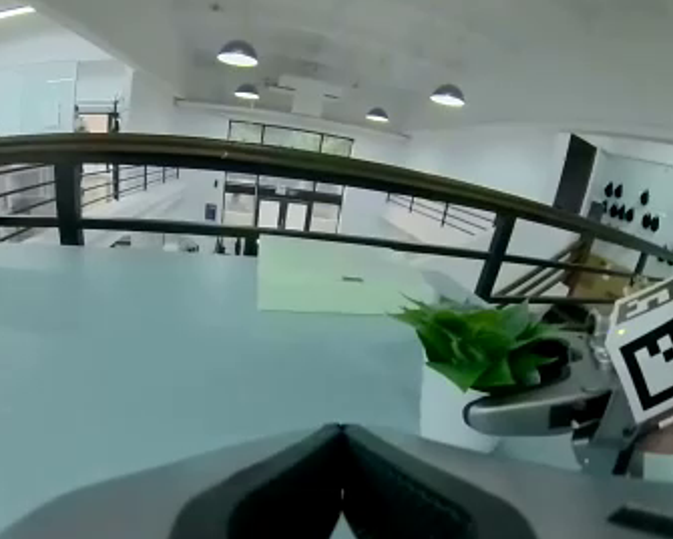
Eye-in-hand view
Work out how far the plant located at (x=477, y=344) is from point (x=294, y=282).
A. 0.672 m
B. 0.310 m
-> B
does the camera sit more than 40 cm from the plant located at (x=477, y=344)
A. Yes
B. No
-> B
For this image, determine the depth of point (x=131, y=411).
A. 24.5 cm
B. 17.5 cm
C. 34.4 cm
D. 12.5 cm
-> A
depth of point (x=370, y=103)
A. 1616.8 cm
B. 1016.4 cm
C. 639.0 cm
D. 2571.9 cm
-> C
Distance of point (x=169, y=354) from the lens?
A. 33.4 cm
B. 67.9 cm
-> A
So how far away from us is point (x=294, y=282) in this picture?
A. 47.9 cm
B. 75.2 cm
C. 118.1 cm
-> A
